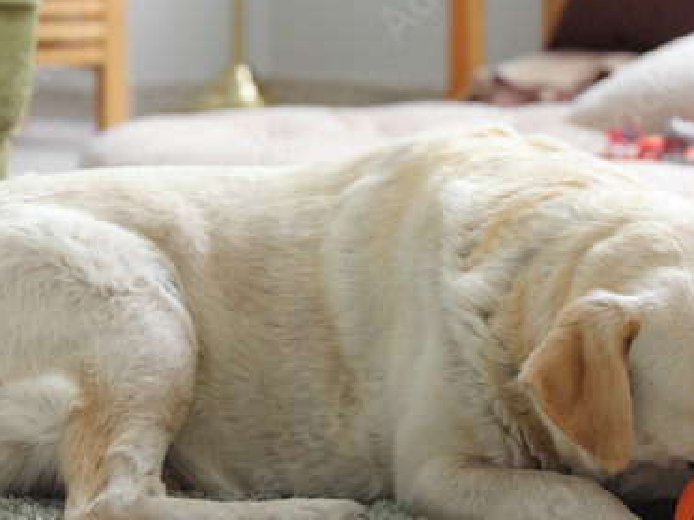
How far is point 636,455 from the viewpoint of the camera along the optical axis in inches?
67.5

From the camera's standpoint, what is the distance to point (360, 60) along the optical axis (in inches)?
234

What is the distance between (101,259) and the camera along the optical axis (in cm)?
192

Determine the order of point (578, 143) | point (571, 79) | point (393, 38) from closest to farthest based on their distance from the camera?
point (578, 143) < point (571, 79) < point (393, 38)

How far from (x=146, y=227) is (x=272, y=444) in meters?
0.26

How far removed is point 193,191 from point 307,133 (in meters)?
1.73

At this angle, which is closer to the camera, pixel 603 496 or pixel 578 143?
pixel 603 496

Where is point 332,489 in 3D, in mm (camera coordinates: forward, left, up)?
(1966, 15, -235)

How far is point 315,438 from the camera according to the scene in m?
1.95

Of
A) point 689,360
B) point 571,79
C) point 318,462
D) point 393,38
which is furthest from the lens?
point 393,38

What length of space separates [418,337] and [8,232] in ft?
1.43

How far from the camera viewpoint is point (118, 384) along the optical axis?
73.8 inches

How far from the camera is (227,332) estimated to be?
1.95 meters

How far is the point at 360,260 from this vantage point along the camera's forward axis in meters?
1.92

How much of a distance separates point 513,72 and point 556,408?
10.7 feet

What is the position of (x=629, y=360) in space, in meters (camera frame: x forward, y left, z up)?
(1.66, -0.25, -0.09)

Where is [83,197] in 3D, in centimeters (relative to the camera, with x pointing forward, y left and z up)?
(203, 28, 7)

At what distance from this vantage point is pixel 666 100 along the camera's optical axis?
3.69m

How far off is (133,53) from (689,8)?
173cm

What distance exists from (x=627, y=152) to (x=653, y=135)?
0.18m

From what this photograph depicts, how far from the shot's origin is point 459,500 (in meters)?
1.79

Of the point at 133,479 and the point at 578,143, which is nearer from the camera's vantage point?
the point at 133,479

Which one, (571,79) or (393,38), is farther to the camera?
(393,38)
